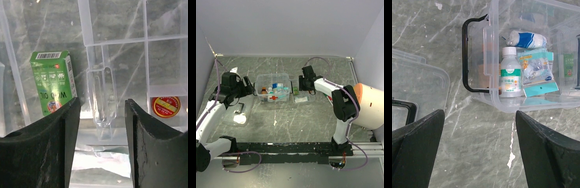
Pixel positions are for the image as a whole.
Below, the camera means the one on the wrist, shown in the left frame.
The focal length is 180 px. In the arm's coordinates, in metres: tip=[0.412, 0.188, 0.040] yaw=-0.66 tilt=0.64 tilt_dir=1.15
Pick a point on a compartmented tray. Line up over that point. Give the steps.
Compartmented tray: at (115, 8)
Going straight down, the gripper lands at: (111, 88)
Error right in the image ≈ 0.003 m
Error up in the image ≈ 0.074 m
Image right, in the arm's axes = (cos(yaw), sin(yaw)) = (cos(-0.66), sin(-0.66)) = (0.790, -0.613)
Image up, in the arm's axes = (-sin(yaw), cos(yaw)) = (0.613, 0.790)
Move = error right × image right + error up × image up = 0.003 × (0.790, -0.613) + 0.074 × (0.613, 0.790) = (0.048, 0.057) m
Target = tip + move = (0.412, 0.188) + (0.048, 0.057) = (0.460, 0.245) m
Length of the move = √(0.048² + 0.057²) = 0.075 m
Lined up to begin with (within 0.02 m)? 0.075 ≥ 0.02, so no
